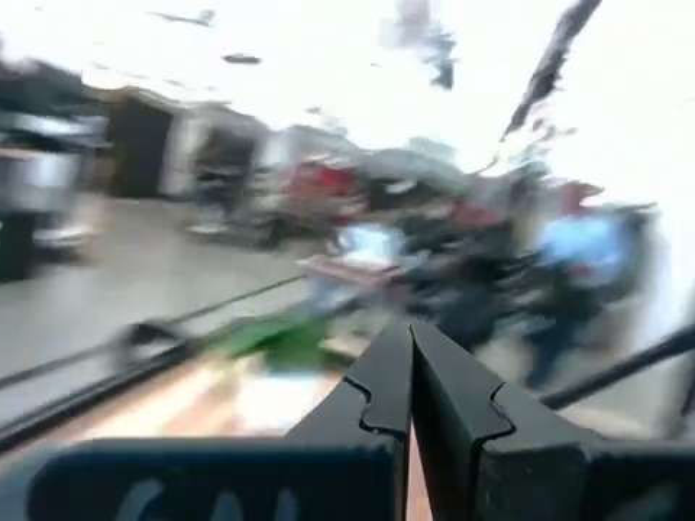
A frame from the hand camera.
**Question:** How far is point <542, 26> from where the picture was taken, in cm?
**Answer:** Around 370.9 centimeters.

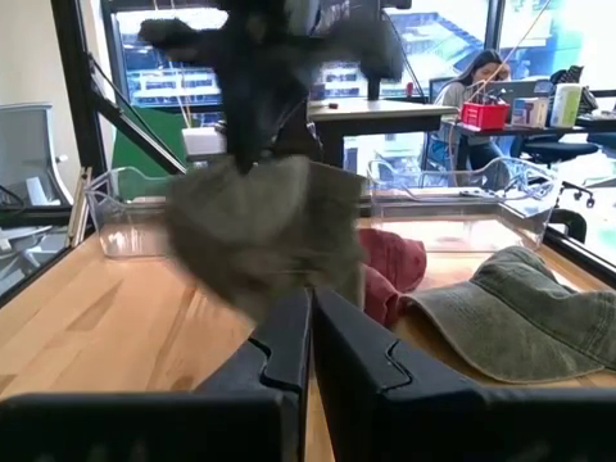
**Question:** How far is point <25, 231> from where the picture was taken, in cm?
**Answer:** Around 81.8 centimeters.

